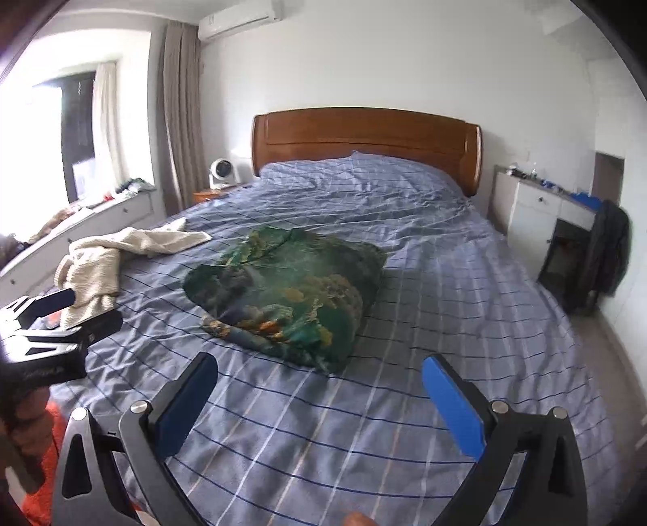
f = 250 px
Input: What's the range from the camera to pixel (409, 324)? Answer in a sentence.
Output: Seen from the camera, pixel (409, 324) lies at a depth of 43.7 cm.
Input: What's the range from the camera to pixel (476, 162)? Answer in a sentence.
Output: Seen from the camera, pixel (476, 162) lies at a depth of 135.7 cm.
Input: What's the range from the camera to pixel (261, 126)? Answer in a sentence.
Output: Seen from the camera, pixel (261, 126) lies at a depth of 168.0 cm.
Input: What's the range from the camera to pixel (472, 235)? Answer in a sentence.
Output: Seen from the camera, pixel (472, 235) lies at a depth of 85.9 cm.
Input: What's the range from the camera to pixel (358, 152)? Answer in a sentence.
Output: Seen from the camera, pixel (358, 152) lies at a depth of 156.0 cm.
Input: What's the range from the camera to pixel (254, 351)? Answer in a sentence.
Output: Seen from the camera, pixel (254, 351) lies at a depth of 37.8 cm.
